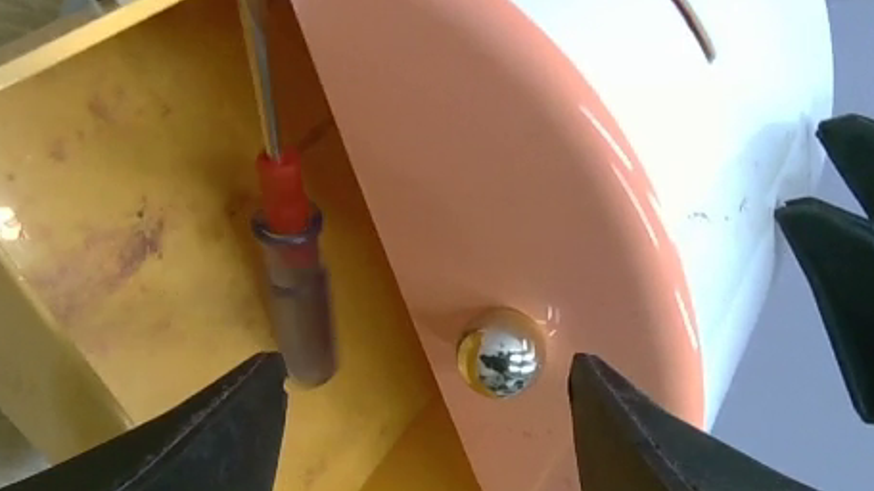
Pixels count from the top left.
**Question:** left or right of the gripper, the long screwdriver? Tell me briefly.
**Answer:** Going by the photo, left.

